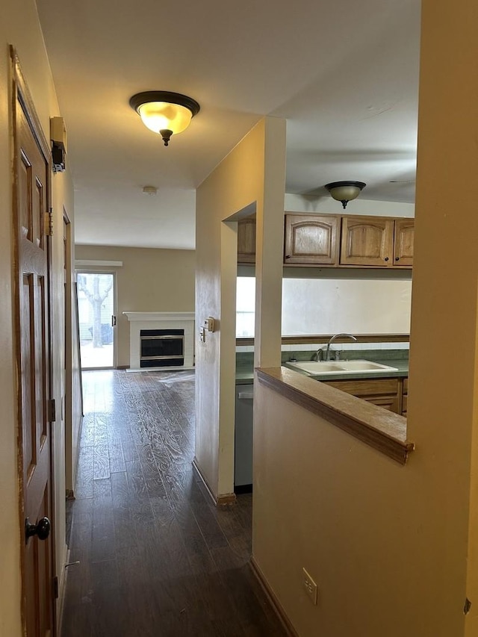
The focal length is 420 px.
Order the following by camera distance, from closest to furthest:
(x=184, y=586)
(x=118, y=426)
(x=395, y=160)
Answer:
(x=184, y=586)
(x=395, y=160)
(x=118, y=426)

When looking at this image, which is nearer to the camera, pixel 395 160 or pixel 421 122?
pixel 421 122

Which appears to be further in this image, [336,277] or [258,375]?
[336,277]

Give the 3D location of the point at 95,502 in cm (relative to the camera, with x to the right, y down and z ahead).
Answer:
(-104, 134, 305)

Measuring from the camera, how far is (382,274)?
160 inches

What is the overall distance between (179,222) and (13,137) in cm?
439

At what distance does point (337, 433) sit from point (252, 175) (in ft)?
5.04

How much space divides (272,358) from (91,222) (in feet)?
13.0

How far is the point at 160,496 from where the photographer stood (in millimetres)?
3135

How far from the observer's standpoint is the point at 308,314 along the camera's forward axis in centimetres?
386

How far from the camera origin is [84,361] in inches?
327

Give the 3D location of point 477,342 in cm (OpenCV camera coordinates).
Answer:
(51, 5, 90)

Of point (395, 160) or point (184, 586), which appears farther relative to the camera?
point (395, 160)

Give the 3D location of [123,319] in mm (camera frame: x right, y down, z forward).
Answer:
(-2310, 30, 8391)

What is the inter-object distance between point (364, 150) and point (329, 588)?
7.83 ft

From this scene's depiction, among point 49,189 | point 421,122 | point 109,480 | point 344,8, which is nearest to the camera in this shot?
point 421,122

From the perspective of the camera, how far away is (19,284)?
99 centimetres

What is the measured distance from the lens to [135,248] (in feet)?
27.5

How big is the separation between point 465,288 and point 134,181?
2.99m

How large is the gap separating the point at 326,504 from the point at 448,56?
144 cm

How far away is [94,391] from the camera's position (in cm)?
643

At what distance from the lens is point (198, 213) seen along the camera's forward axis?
143 inches

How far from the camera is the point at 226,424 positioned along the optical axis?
300 cm
